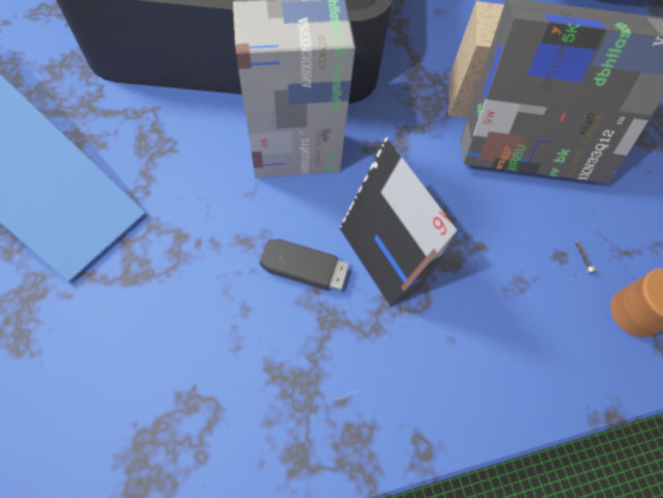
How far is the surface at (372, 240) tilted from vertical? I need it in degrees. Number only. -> 15
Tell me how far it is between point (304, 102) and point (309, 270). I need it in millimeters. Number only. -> 85
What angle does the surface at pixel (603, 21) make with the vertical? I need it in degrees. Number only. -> 72
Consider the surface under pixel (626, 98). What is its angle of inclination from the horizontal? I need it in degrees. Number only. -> 72
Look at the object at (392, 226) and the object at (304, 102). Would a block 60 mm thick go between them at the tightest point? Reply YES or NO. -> NO
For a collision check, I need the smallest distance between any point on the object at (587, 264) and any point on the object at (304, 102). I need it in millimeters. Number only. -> 143
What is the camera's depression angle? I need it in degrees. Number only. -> 64
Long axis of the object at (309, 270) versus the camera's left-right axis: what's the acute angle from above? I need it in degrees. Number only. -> 17
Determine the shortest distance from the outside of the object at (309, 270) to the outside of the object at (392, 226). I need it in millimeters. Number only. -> 9
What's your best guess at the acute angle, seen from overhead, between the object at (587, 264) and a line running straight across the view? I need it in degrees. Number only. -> 76
